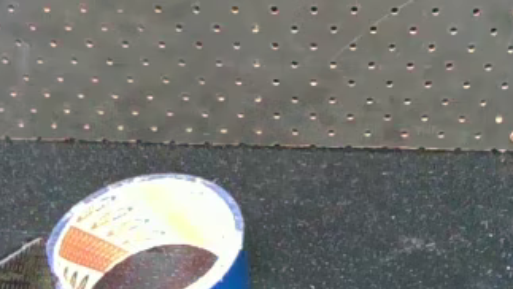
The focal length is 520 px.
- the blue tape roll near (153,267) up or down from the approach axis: down
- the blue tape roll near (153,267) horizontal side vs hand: left
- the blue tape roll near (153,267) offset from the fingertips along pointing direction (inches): 5.2
